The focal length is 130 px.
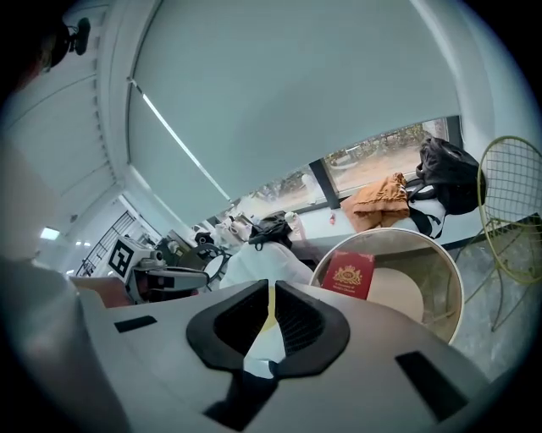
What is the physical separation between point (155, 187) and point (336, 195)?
2.633 metres

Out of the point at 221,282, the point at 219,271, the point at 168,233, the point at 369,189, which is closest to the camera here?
the point at 369,189

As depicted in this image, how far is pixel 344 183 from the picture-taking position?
912 mm

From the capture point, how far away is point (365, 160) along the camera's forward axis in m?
0.868

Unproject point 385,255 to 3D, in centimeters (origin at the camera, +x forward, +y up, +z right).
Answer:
(58.9, -22.3, 66.6)

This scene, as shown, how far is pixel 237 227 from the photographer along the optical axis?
48.46 inches

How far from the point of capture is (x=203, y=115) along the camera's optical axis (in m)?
0.664

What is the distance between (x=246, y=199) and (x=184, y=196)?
2.848 feet

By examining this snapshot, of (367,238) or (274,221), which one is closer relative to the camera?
(367,238)

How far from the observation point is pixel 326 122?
1.638 feet

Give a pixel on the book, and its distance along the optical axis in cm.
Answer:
(349, 275), 40.7 cm

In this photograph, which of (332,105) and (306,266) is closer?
(332,105)

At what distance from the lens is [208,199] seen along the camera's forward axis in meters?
1.315

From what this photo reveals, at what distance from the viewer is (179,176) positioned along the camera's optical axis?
4.032ft

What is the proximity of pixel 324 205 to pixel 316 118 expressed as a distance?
61.5cm

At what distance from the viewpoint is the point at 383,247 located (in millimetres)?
493

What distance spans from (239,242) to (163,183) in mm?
1487

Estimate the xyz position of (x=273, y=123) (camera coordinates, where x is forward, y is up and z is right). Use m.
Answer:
(0.595, 0.503, 0.006)
